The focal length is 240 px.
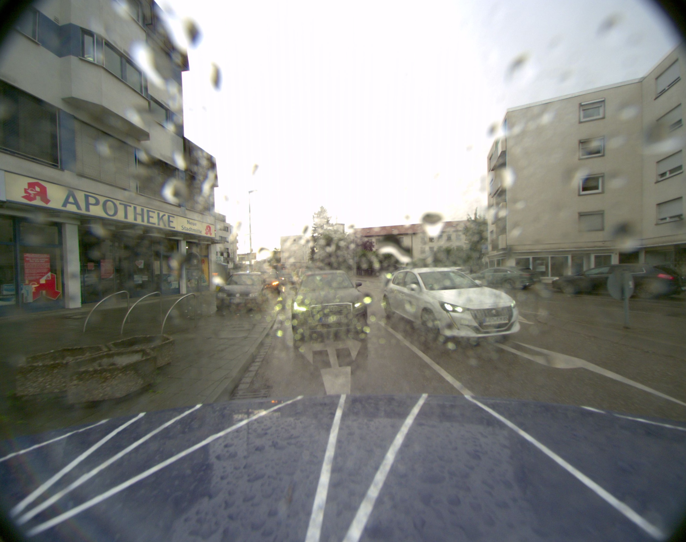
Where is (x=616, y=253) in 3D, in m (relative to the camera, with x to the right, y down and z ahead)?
(20.05, -1.45, 17.73)

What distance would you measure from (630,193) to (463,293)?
23181 millimetres

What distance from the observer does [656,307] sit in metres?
9.01

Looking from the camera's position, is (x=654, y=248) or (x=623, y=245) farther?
(x=623, y=245)

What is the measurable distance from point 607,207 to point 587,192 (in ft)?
5.52

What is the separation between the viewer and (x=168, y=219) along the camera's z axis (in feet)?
40.4

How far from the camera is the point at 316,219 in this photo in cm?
6138

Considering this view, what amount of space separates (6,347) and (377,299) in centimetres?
1092

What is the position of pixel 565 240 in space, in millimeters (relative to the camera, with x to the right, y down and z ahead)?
(17284, -2566, 18825)

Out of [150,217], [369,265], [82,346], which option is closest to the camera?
[82,346]

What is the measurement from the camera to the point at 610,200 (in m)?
17.8

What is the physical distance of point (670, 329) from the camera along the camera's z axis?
5752 mm

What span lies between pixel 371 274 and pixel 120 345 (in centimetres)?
3708

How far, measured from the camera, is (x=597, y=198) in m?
18.0

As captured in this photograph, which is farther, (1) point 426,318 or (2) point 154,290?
(2) point 154,290

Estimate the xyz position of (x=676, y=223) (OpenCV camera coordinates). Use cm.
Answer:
(2015, -303, 1463)

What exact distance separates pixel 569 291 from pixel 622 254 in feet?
40.0

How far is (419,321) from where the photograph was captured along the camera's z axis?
528cm

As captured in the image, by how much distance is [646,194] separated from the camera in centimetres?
1681

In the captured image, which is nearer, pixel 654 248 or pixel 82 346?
pixel 82 346

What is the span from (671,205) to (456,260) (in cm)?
2177

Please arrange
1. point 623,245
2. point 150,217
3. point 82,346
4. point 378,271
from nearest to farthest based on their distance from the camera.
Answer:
point 82,346
point 150,217
point 623,245
point 378,271

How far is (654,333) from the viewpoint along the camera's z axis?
5441mm
